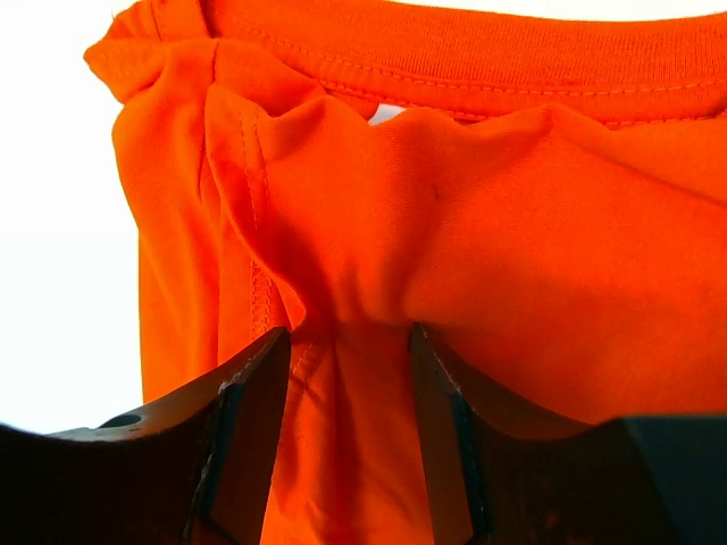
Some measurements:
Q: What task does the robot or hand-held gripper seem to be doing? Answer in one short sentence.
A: It seems to be handling a garment, perhaps to fold or straighten it.
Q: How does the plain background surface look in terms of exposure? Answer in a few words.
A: Very bright, overexposed white
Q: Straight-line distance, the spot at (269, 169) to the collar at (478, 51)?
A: 0.070 m.
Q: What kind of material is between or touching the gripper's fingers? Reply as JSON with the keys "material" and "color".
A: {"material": "fabric", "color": "orange"}
